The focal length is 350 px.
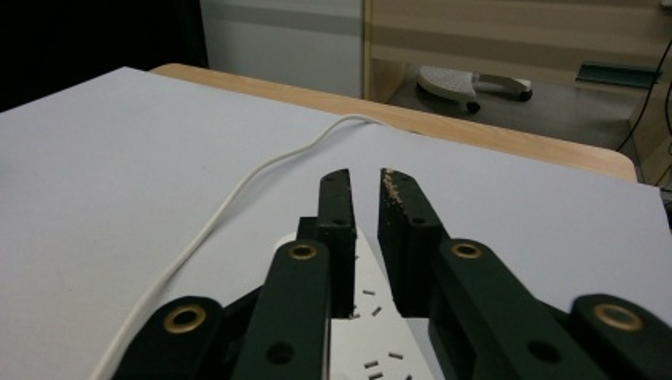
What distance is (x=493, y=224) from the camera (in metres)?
0.300

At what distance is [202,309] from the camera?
2.30 inches

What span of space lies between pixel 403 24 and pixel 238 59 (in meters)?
0.832

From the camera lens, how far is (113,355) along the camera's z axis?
0.215 m

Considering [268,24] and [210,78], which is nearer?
[210,78]

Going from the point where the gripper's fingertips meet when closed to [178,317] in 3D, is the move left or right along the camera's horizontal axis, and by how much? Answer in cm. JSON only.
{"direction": "left", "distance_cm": 3.5}

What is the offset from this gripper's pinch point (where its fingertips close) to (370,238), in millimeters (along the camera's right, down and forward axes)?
(20, 35, 180)

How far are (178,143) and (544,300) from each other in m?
0.409

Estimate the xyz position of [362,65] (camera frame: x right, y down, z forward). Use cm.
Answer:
(11.5, -53.3, 148.3)

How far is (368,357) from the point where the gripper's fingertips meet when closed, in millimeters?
111

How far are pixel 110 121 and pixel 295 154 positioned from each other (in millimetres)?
285

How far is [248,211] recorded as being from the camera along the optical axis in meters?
0.322

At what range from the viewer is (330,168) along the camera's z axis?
37.1cm

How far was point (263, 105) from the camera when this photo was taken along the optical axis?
1.631 ft

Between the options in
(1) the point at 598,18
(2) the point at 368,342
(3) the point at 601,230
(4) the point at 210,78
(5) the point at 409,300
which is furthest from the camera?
(1) the point at 598,18

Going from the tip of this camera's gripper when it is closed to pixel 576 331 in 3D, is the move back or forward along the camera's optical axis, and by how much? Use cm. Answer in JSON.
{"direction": "back", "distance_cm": 5.5}

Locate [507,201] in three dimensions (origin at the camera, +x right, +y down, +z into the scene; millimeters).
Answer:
(162, 12, 322)

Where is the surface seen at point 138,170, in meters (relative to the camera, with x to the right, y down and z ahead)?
(-0.218, -0.021, 0.380)

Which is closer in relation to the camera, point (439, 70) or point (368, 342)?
point (368, 342)

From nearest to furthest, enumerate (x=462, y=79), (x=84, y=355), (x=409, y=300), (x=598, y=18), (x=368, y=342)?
(x=409, y=300) < (x=368, y=342) < (x=84, y=355) < (x=598, y=18) < (x=462, y=79)

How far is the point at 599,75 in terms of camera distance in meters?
1.144

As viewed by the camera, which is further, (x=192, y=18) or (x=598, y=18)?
(x=192, y=18)

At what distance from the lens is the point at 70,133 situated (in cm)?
45.2

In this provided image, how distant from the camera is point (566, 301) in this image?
0.785ft

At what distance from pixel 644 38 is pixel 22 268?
1541mm

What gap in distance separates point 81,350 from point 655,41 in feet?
5.019

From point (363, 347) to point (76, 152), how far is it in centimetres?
41.9
